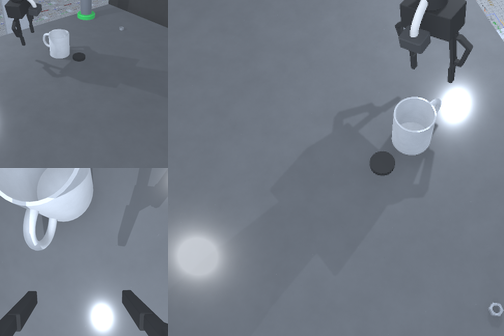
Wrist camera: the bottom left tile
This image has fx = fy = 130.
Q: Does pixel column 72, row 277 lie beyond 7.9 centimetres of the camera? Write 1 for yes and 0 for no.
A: 1
